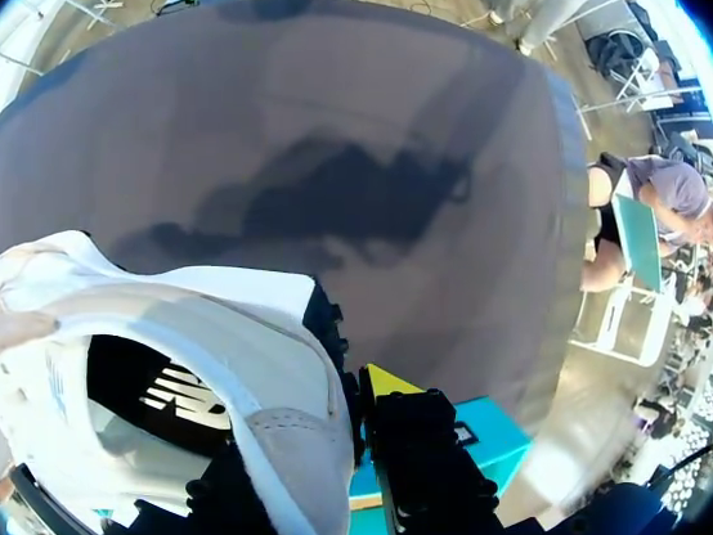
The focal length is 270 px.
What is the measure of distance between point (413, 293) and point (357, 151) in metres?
0.192

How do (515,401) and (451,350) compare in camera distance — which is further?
(515,401)

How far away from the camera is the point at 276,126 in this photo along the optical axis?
0.918 feet

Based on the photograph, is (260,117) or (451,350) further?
(451,350)

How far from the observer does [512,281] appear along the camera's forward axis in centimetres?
37.9

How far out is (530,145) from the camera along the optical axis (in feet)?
1.160

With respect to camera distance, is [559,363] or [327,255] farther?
[559,363]

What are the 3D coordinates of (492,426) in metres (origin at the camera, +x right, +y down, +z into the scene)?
(0.212, 0.244, 0.329)

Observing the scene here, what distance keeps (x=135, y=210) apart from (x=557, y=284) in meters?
0.684

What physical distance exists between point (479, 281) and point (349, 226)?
0.666 feet

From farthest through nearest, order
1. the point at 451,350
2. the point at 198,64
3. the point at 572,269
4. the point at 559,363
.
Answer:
the point at 559,363
the point at 572,269
the point at 451,350
the point at 198,64

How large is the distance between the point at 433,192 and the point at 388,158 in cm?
7.2

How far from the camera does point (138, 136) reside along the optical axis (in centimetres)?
24.1

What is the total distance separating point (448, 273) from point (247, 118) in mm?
323

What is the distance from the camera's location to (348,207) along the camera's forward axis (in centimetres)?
31.2

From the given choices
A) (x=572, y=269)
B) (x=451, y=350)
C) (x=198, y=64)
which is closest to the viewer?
(x=198, y=64)

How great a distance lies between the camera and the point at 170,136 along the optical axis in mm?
253

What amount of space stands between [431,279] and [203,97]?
1.249 feet

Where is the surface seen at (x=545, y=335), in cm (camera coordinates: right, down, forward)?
(36.2, 13.0, 41.9)

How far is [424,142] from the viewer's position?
31.7 cm

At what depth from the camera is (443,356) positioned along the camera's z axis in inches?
14.66

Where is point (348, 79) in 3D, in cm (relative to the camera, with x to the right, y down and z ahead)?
(-0.8, -23.8, 28.5)

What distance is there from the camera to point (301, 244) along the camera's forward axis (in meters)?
0.309
